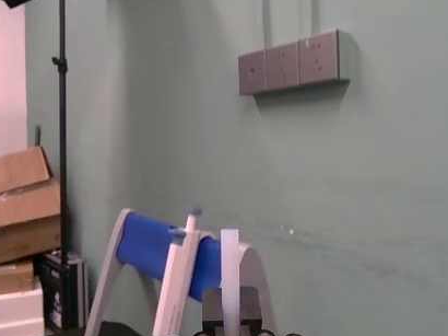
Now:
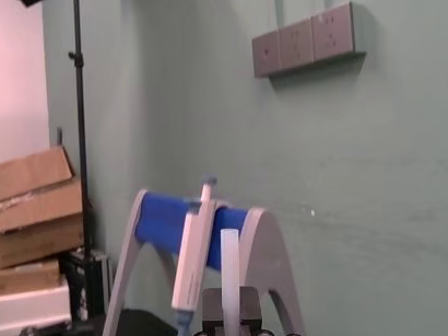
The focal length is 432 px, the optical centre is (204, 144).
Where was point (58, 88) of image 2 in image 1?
[38, 85]
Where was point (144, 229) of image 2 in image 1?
[126, 251]
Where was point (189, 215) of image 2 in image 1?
[173, 245]
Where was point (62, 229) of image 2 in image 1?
[38, 230]
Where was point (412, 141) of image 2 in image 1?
[391, 170]
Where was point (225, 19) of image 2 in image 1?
[212, 33]
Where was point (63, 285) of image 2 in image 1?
[37, 287]
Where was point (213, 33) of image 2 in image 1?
[199, 46]
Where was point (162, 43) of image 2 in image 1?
[147, 50]
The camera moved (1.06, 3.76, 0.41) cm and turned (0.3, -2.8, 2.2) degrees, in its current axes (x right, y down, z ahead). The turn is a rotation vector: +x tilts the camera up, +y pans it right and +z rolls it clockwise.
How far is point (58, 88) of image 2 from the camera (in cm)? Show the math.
Same point in image 1: (38, 85)
Lens distortion: small
Corrected for the turn = (38, 85) rotated by (-0.3, 2.8, -2.2) degrees = (60, 94)
Parallax in y = 94 - 88 = 6 px, too small to triangulate
Depth ~ 241.4 cm
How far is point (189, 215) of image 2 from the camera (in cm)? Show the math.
Same point in image 1: (173, 245)
Lens distortion: small
Corrected for the turn = (173, 245) rotated by (-0.3, 2.8, -2.2) degrees = (198, 248)
Parallax in y = 248 - 215 = 33 px
Pixels from centre = 248 - 144 = 104 px
Depth = (focal length * move down - pixels from centre * move ahead) / parallax = (432 * 3.76 - 104 * 0.41) / 33 = (1624.32 - 42.64) / 33 = 1581.68 / 33 = 47.9 cm
